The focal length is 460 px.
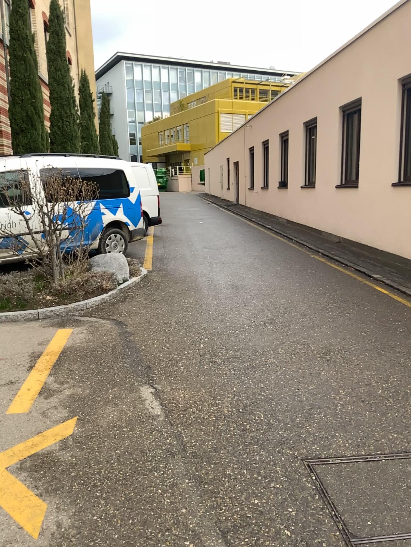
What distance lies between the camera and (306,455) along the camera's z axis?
101 inches

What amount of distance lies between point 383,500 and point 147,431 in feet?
4.40

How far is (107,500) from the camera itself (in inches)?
86.6

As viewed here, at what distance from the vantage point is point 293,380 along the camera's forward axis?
11.4 ft

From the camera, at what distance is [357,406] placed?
3.11 m

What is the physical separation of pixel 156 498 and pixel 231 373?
4.81 ft

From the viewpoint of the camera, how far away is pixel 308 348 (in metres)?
4.12

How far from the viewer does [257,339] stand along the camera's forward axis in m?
4.30

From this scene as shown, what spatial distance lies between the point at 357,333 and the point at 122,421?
2630 mm

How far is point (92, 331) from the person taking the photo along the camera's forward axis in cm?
452

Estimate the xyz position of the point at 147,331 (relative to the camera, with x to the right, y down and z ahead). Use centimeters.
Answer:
(-56, 63, 451)

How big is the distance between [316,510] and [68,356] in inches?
96.8

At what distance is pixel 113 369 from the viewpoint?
3641mm

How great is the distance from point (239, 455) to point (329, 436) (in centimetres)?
60

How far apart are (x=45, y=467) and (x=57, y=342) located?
6.26ft

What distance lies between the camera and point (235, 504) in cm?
218

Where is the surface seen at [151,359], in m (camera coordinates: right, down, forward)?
(-0.45, 0.78, 3.85)

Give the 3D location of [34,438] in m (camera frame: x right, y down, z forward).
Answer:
(-0.81, 0.81, 2.16)
